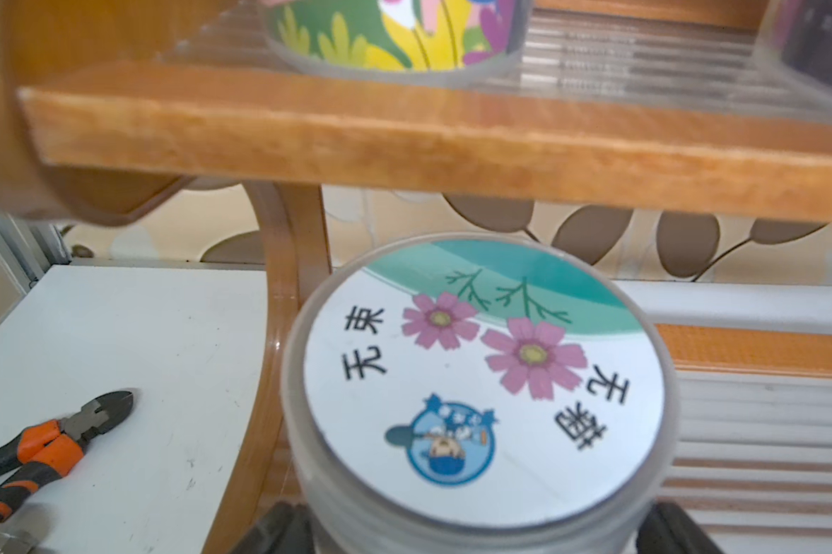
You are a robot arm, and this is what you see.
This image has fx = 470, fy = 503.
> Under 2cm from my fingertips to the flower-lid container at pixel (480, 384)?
nope
